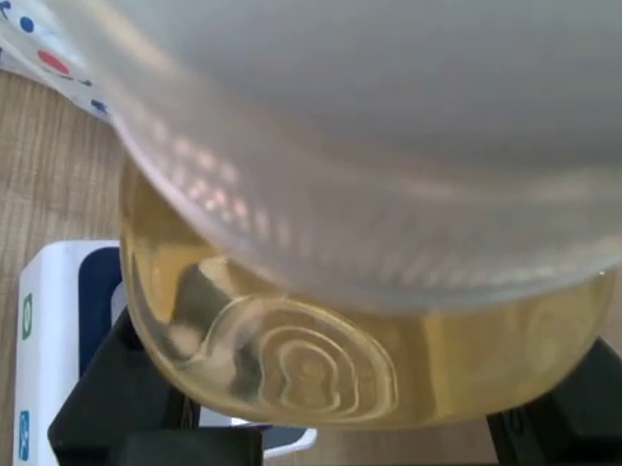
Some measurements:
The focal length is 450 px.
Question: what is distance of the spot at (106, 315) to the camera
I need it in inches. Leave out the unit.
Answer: 6.4

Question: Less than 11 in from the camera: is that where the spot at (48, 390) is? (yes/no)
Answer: yes

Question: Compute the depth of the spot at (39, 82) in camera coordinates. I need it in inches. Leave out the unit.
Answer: 9.1

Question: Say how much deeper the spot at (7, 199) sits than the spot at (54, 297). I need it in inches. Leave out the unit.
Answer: 1.9

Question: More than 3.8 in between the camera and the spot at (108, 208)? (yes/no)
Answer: yes

